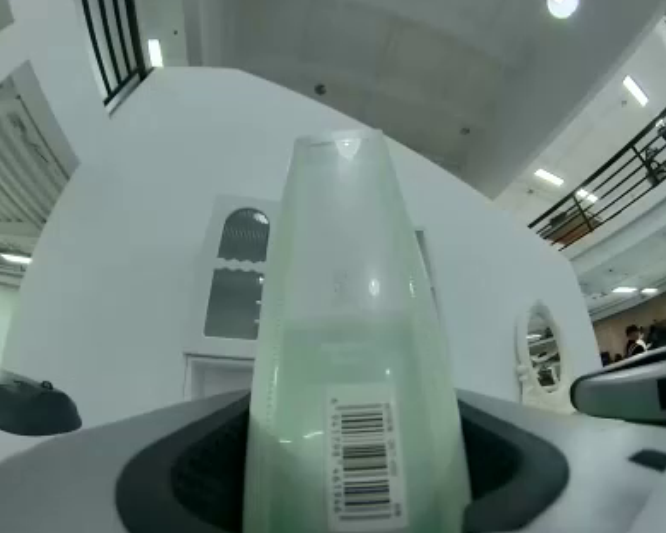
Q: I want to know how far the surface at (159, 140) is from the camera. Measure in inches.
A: Close to 54 inches.
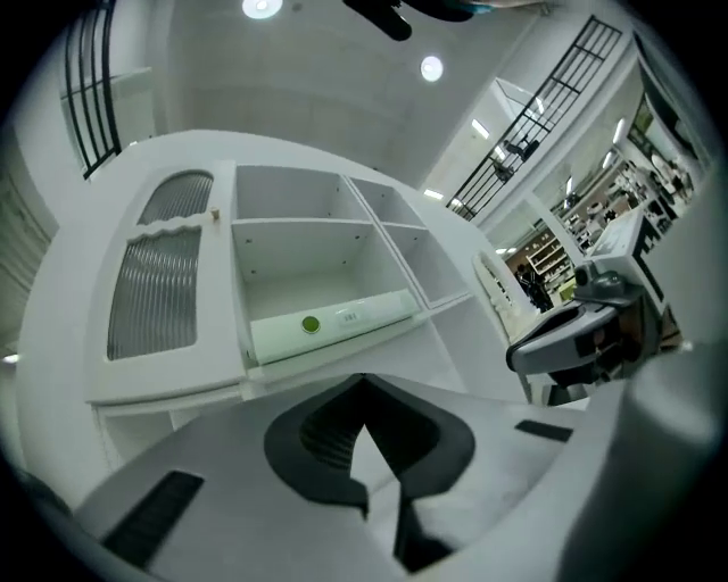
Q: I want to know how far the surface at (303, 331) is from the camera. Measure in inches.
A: Close to 10 inches.
